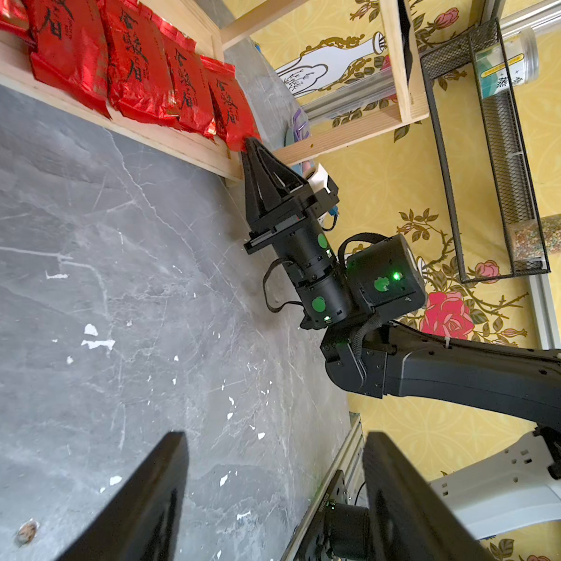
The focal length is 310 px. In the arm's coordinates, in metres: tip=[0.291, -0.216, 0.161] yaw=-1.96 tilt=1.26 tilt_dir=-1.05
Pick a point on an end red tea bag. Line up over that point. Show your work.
End red tea bag: at (142, 94)
Going straight down, the gripper lands at: (2, 432)
Error right in the picture ≈ 0.009 m
Error up in the picture ≈ 0.207 m
Picture right, in the arm's axes = (cos(yaw), sin(yaw)) = (cos(-1.96), sin(-1.96)) = (-0.379, -0.925)
Picture up, in the arm's axes = (-sin(yaw), cos(yaw)) = (0.925, -0.379)
Move = error right * picture right + error up * picture up = 0.009 * (-0.379, -0.925) + 0.207 * (0.925, -0.379) = (0.188, -0.087) m
New position = tip + move = (0.291, -0.216) + (0.188, -0.087) = (0.479, -0.303) m
Length of the move = sqrt(0.188^2 + (-0.087)^2) = 0.207 m
Lined up to begin with (within 0.02 m)? 0.207 >= 0.02, so no
